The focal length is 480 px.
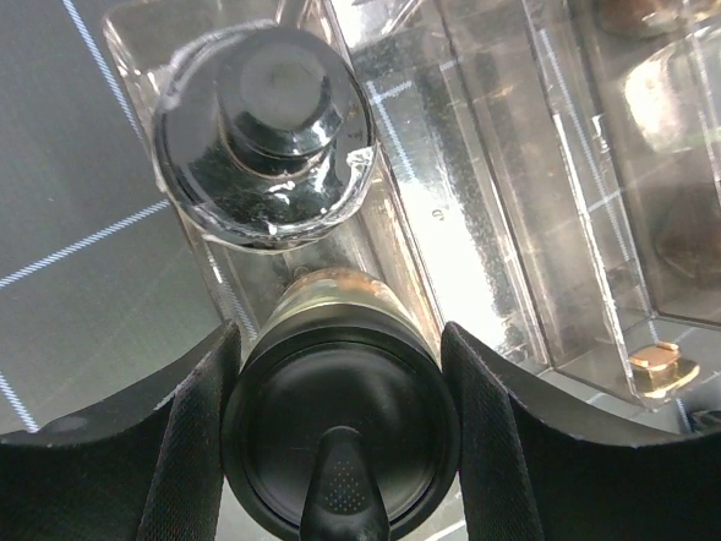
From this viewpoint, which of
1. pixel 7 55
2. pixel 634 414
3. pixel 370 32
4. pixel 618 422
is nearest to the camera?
pixel 618 422

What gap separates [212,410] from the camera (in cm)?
10.9

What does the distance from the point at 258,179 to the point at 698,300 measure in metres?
0.268

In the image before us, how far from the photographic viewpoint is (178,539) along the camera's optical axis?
0.087 m

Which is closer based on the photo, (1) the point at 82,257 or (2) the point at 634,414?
(1) the point at 82,257

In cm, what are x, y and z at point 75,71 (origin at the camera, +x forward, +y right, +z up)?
(20.3, -12.3, 8.6)

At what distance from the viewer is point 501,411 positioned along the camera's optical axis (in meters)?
0.090

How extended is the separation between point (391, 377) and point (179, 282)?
0.476 ft

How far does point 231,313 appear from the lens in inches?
9.05

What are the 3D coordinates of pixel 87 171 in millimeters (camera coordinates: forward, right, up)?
(208, -120, 43)

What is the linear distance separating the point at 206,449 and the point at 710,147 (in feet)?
0.928

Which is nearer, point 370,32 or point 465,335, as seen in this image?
point 465,335

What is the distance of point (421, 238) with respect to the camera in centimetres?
25.4

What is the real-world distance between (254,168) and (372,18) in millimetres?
167

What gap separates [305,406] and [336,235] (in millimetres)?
139

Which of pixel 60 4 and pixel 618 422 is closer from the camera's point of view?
pixel 618 422

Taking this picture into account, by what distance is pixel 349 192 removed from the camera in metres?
0.125

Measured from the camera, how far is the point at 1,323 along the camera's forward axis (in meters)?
0.203

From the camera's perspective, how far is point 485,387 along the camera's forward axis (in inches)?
3.95

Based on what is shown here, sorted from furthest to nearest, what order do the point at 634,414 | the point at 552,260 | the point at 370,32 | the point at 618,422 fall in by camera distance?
the point at 634,414, the point at 552,260, the point at 370,32, the point at 618,422

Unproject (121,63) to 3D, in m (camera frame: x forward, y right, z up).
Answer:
(0.208, -0.105, 0.091)

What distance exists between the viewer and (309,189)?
0.388 feet

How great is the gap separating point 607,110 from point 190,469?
0.934ft
